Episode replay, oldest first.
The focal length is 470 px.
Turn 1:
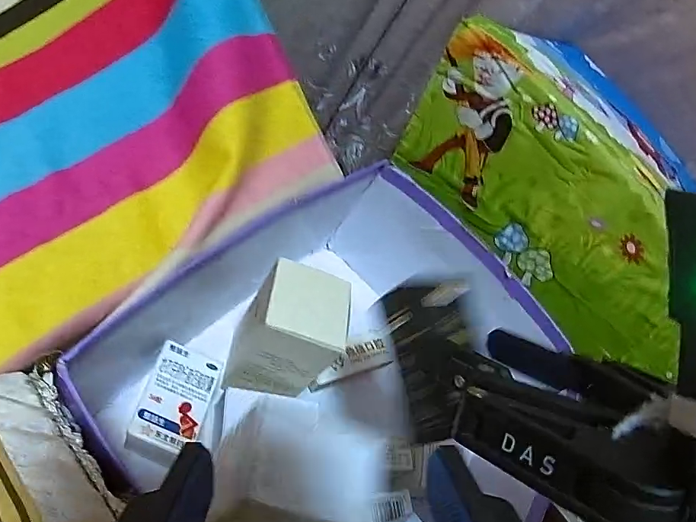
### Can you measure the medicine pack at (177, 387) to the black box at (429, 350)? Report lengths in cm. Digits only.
15.2

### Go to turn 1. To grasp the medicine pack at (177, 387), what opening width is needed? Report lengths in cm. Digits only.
4.2

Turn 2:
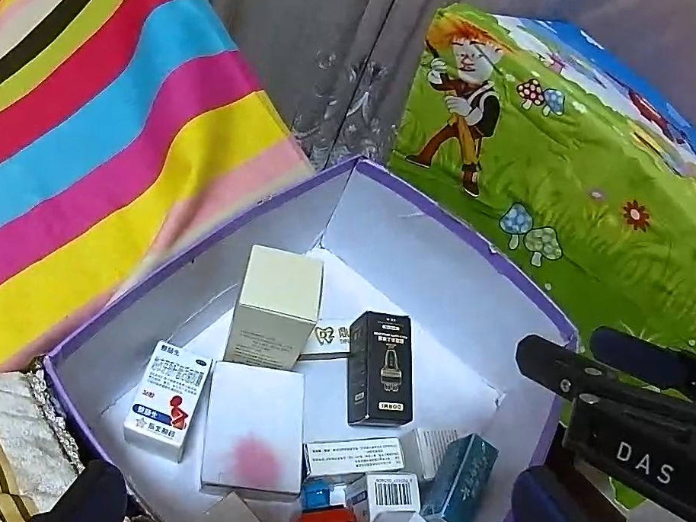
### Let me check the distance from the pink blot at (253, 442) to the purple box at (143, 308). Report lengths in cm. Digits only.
11.2

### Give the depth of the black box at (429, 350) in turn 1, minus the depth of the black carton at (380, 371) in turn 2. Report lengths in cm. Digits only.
-14.1

